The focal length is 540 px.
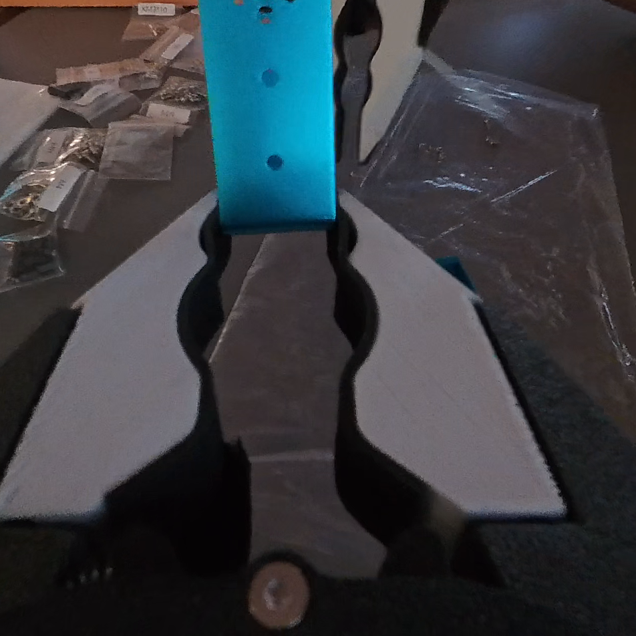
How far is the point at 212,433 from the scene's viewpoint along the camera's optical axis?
7.7 centimetres

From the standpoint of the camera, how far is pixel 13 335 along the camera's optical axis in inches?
9.31

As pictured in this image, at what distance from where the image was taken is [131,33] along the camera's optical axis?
1.299ft

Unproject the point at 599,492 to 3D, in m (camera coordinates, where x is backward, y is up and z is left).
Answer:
(-0.071, -0.020, -0.033)

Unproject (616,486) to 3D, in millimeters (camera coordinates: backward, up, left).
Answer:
(-71, -19, -36)

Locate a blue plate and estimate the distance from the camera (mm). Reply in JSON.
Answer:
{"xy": [267, 63], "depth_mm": 100}

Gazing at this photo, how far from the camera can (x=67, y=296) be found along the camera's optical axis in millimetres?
249

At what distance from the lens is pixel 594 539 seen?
0.07m

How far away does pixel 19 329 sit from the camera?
0.24 m

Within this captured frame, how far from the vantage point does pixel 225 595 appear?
0.06 metres

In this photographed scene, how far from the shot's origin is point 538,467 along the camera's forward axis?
7.3cm
